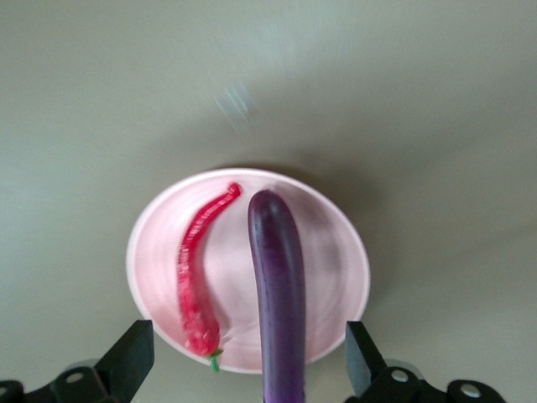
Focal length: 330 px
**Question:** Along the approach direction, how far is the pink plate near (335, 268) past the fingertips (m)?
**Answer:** roughly 0.107 meters

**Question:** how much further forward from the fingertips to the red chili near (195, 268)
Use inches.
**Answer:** roughly 4.3 inches

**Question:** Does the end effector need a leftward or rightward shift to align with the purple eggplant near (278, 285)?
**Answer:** right

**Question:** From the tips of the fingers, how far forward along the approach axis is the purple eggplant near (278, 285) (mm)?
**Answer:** roughly 80 millimeters

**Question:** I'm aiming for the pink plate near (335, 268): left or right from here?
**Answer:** right

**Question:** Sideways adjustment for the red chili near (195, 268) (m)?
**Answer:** left: 0.054 meters

